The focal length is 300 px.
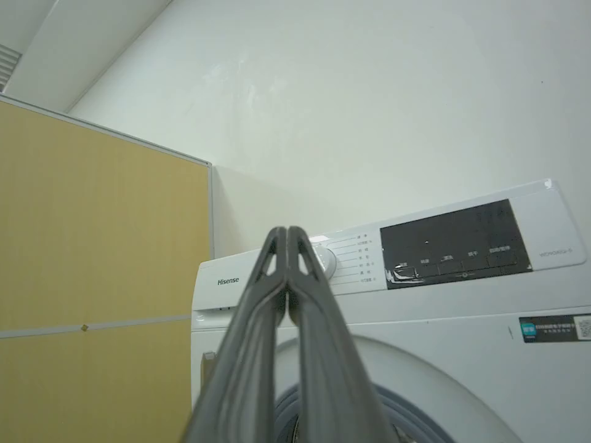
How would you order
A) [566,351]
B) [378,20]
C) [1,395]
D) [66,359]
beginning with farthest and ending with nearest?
[378,20]
[66,359]
[1,395]
[566,351]

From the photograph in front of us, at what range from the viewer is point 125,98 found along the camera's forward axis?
1896 mm

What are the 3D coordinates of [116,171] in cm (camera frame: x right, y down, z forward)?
(-63.1, -17.4, 102.6)

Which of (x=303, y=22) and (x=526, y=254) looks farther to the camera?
(x=303, y=22)

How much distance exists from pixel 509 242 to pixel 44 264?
3.479ft

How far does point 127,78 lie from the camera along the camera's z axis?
1.912 metres

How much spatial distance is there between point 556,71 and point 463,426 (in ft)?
2.717

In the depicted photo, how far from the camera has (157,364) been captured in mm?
1010

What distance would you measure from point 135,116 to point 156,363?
148.4 centimetres

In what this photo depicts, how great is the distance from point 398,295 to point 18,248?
961 mm

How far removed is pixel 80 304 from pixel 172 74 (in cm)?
134.9

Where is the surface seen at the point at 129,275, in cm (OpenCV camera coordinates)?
(-56.4, 18.4, 99.3)

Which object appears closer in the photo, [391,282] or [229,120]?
[391,282]

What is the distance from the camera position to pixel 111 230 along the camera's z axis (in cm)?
97.5

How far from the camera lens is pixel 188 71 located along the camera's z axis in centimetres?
157.9

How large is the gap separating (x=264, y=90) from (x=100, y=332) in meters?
1.064

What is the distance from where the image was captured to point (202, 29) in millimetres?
1566

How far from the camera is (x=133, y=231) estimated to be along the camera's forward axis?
1033 mm

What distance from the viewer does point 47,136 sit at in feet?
2.863

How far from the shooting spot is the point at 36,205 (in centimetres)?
81.7

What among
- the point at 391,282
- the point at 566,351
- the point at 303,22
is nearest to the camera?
the point at 566,351

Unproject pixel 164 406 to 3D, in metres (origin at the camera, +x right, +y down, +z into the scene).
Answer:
(-0.450, 0.634, 0.996)

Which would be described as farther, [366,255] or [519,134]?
[519,134]
